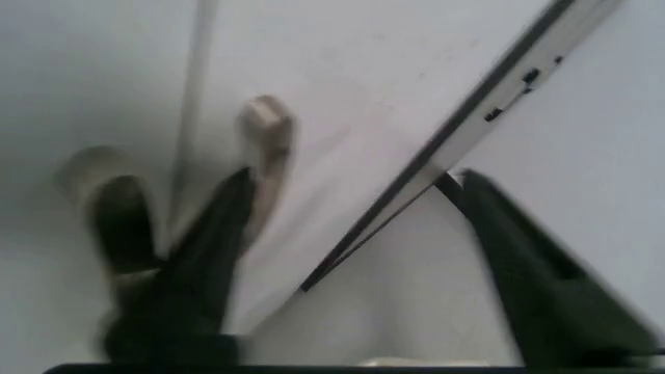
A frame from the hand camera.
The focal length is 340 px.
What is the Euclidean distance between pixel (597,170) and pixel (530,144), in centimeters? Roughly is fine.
Somewhere around 20 centimeters.
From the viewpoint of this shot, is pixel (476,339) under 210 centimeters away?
Yes.
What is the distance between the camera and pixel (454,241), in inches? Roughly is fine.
It's roughly 50 inches from the lens.
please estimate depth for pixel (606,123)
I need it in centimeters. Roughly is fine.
That's 96 centimeters.
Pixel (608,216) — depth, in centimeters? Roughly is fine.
Looks like 104 centimeters.
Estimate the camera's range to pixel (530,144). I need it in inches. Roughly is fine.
Depth: 43 inches.
